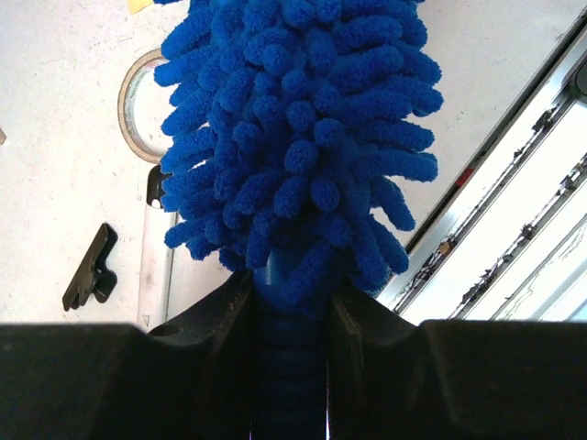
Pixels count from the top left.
- Verify: the spot at [210, 69] has smaller depth from the camera than the spot at [458, 151]. Reply YES or NO.
- YES
- Verify: the spot at [343, 222] has smaller depth from the camera than the spot at [521, 17]. Reply YES or NO.
- YES
- At what distance from the camera does the spot at [328, 328] appear? Use a full sentence.
- The picture puts the spot at [328, 328] at a depth of 0.106 metres.
- Work out how far the spot at [357, 252] is from the camera's viewpoint. Tell me briefly.
- The scene depth at the spot at [357, 252] is 0.108 metres.
- please estimate depth for the spot at [247, 72]
Use a full sentence.
- The spot at [247, 72] lies at roughly 0.102 metres from the camera.
- Checking: how far is the spot at [458, 151] from the spot at [343, 222]? Use a full sentence.
- The distance of the spot at [458, 151] from the spot at [343, 222] is about 0.151 metres.
